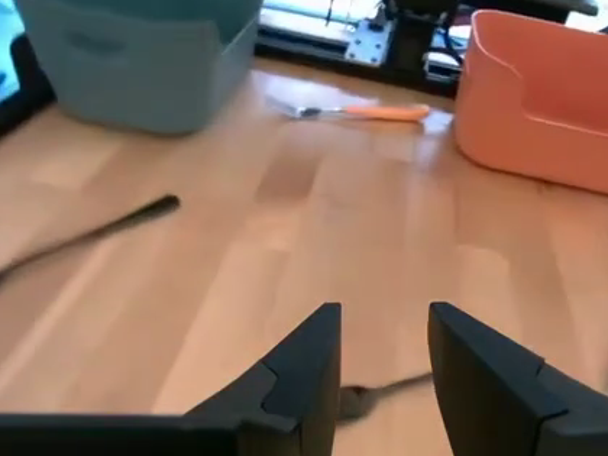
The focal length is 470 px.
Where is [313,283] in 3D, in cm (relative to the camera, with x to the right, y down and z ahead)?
(0.8, 4.2, 36.0)

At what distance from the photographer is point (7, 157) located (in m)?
0.433

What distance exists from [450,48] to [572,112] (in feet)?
0.597

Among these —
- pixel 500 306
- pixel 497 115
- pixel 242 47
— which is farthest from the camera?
pixel 242 47

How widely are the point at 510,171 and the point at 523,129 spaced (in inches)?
2.29

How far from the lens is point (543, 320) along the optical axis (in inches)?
13.89

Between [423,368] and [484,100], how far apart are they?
289 millimetres

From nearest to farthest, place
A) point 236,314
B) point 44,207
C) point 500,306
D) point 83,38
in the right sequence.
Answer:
1. point 236,314
2. point 500,306
3. point 44,207
4. point 83,38

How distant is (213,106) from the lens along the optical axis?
0.496m

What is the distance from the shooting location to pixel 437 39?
63.9 centimetres

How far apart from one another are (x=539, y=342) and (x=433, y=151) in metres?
0.256

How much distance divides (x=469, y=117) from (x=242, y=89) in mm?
270

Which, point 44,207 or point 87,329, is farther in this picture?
point 44,207

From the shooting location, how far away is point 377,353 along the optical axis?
31.7 cm

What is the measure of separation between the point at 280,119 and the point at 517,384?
497 mm

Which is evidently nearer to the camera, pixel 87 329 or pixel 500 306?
pixel 87 329

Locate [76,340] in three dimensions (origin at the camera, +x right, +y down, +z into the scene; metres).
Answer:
(-0.142, 0.071, 0.303)

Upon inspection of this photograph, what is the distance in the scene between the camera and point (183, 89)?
0.448 m

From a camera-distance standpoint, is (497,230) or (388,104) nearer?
(497,230)

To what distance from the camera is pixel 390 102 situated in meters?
0.600

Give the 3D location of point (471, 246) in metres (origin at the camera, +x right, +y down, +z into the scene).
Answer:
(0.150, 0.017, 0.409)

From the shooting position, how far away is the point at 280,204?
1.393 feet

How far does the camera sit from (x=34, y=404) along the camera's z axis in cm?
27.1
